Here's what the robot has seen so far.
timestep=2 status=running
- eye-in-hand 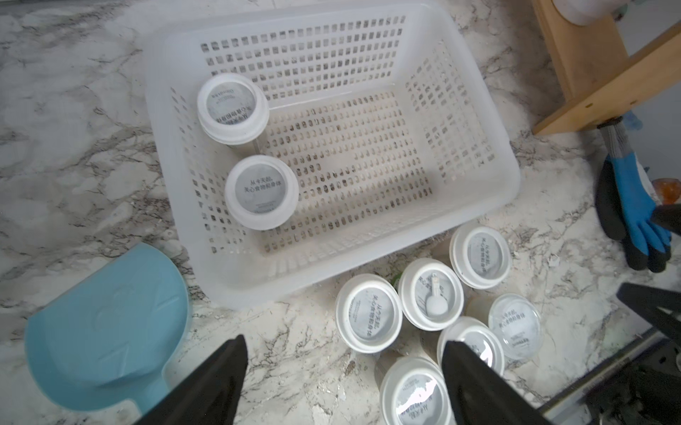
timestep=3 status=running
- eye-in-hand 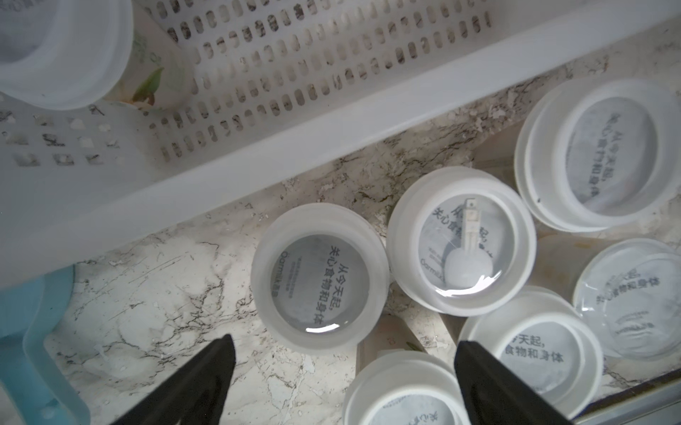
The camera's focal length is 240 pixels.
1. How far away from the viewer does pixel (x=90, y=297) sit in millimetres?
188 mm
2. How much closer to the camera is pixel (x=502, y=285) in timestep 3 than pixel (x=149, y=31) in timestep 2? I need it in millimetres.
218 mm
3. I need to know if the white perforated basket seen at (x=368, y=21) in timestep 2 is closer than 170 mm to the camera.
Nope
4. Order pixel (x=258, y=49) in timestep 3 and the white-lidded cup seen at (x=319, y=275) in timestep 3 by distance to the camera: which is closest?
The white-lidded cup seen at (x=319, y=275) in timestep 3
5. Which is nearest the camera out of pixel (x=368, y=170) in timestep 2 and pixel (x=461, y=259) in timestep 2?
Pixel (x=461, y=259) in timestep 2
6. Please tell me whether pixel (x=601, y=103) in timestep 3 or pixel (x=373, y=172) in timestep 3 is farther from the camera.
Pixel (x=373, y=172) in timestep 3
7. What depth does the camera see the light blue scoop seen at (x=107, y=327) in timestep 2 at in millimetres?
255 mm
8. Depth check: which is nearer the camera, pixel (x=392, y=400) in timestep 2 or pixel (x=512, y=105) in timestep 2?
Pixel (x=392, y=400) in timestep 2
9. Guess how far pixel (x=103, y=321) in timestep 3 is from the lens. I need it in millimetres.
190 mm
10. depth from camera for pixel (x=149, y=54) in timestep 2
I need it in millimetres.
219 mm
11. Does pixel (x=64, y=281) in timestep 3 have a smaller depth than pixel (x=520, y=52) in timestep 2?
Yep
